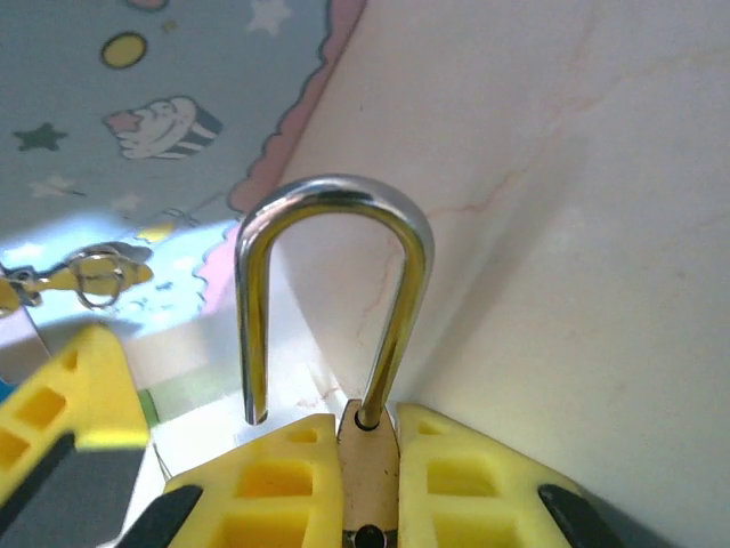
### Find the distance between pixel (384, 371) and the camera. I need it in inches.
~3 in.

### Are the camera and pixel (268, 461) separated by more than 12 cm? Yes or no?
No.

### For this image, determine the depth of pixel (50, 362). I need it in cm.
~13 cm.

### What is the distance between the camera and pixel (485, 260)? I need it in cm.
~7 cm.

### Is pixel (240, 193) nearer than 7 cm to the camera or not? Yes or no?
No.

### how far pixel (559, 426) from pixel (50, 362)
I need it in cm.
~13 cm.

